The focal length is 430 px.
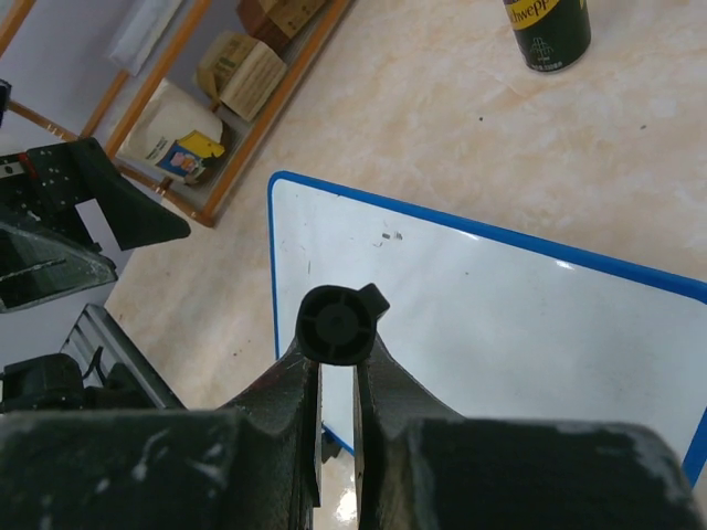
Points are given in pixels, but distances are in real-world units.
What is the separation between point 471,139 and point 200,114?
39.2 cm

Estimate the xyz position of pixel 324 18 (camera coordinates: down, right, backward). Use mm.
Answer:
(-361, -42, -618)

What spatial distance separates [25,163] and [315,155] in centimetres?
30.7

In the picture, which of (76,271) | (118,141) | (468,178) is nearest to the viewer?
(76,271)

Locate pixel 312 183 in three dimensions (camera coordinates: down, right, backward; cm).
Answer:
(-5.9, -2.9, -30.0)

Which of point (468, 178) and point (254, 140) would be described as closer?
point (468, 178)

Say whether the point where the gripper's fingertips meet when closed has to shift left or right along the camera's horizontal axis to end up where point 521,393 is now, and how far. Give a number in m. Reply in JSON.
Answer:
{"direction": "right", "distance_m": 0.086}

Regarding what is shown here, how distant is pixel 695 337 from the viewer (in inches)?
5.95

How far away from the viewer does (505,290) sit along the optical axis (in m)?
0.206

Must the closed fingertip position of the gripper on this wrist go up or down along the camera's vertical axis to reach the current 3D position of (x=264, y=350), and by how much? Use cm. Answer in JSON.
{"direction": "down", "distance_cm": 7.0}

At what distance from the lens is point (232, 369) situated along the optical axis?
49.5 centimetres

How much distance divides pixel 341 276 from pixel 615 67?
11.44 inches

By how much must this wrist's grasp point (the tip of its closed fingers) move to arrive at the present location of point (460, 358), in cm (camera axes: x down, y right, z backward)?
(2.9, 6.2, -8.6)

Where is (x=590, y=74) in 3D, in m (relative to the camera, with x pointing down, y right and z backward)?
(-0.167, 0.203, -0.367)

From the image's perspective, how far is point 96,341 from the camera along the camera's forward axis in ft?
2.314

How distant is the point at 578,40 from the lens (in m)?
0.358

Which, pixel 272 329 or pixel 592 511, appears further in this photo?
pixel 272 329

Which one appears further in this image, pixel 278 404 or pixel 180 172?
pixel 180 172

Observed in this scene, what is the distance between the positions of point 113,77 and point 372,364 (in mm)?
766

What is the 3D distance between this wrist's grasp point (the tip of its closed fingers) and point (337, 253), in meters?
0.148

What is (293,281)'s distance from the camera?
13.53 inches

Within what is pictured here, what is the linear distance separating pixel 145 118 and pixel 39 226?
32.4 cm

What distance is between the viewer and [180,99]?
0.582m

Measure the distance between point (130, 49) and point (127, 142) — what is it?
0.130m

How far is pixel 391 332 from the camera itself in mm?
269

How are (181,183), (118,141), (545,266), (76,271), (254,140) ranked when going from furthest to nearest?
(181,183), (254,140), (118,141), (76,271), (545,266)

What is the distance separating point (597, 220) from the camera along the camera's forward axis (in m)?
0.321
